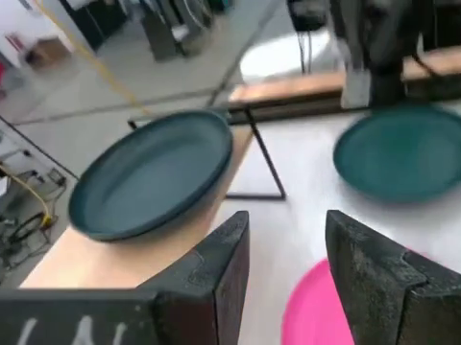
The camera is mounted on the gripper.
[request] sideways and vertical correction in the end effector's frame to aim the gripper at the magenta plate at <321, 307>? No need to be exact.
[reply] You'd move 2 inches to the right and 8 inches down.
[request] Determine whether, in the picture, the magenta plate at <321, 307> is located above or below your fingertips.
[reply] In the picture, the magenta plate at <321, 307> is below the fingertips.
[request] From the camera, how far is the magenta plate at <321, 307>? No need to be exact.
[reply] Close to 14 inches.
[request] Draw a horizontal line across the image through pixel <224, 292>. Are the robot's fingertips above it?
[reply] Yes.
